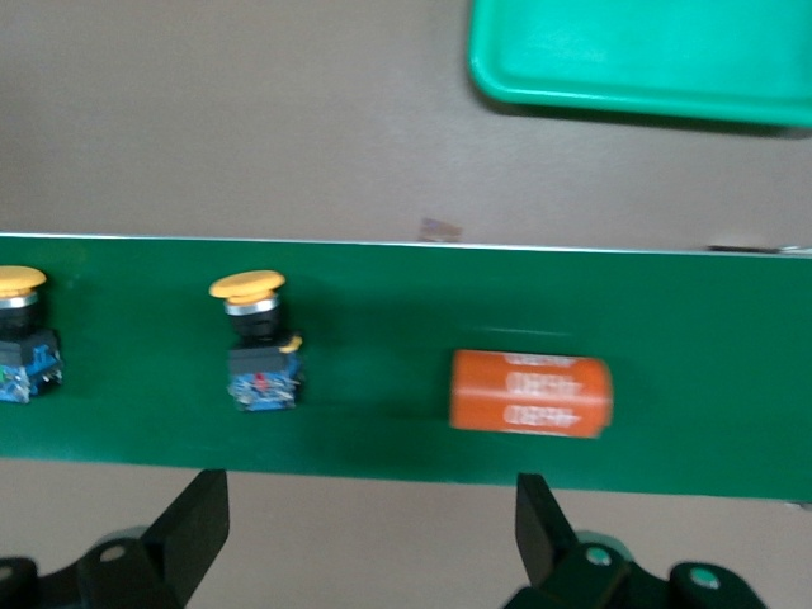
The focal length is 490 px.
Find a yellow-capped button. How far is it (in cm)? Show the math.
Location: (244, 288)
Edge pixels: (211, 295), (285, 280)
Span in pixels = √((285 - 211)² + (295 - 280)²) = 76 px
True span ≈ 4.1 cm
Depth = focal length × true span / span in pixels = 490 × 4.1 / 76 = 26.4 cm
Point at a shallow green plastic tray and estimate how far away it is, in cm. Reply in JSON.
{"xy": [726, 60], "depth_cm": 31.9}
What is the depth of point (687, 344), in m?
0.284
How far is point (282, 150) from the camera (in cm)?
34.8
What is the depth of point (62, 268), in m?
0.296
